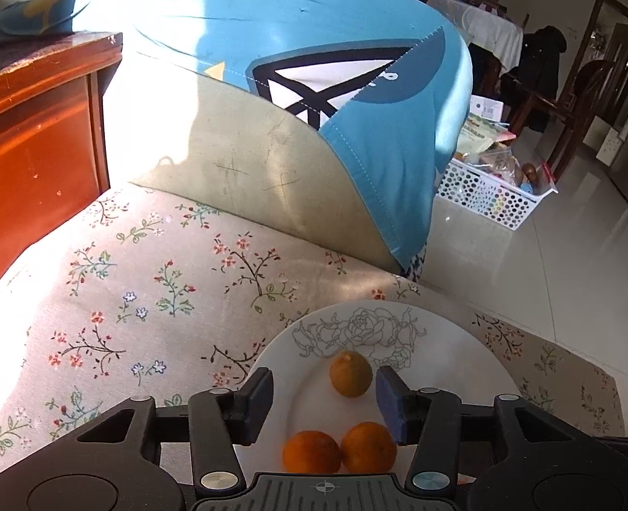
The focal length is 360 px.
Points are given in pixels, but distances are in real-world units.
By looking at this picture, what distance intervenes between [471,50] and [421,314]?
91.21 inches

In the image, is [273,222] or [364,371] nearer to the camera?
[364,371]

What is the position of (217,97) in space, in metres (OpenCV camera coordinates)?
(-0.076, -0.126, 0.261)

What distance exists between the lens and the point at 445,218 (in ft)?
3.66

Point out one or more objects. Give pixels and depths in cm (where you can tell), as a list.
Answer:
- white plate (423,322): 26.0 cm
- floral cloth (132,317): 23.4 cm
- blue cushion (326,75): 22.7 cm
- red-brown wooden cabinet (11,172)
- yellow-green fruit (351,374): 21.3 cm

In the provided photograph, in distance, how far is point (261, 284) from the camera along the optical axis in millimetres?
275

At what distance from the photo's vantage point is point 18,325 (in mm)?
203

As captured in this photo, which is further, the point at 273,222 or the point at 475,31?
the point at 475,31

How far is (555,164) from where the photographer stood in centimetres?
171.3

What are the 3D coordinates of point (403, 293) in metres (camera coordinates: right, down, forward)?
(0.074, 0.030, 0.289)

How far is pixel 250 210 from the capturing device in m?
0.32

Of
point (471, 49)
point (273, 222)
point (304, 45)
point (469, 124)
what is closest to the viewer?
point (304, 45)

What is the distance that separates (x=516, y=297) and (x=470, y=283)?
0.514ft

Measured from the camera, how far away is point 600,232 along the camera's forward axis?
1469mm

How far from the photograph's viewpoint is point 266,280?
0.911ft

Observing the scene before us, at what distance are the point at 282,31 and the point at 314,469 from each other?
27.2cm

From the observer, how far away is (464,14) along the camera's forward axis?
1677 millimetres

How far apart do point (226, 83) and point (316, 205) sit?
0.403 ft
